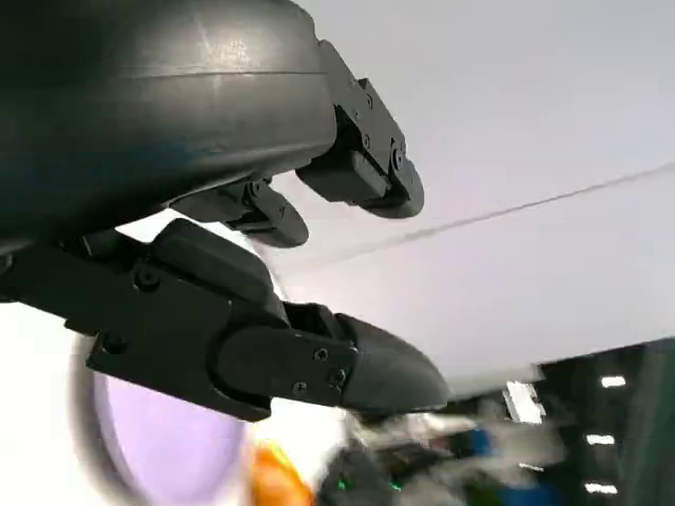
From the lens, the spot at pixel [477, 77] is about 19.6 in away.
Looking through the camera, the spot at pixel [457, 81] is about 19.8 in away.
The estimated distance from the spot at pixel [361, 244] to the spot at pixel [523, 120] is 11.0 in.
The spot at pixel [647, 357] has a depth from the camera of 84.0 in.
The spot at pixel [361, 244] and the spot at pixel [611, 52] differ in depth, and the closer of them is the spot at pixel [611, 52].
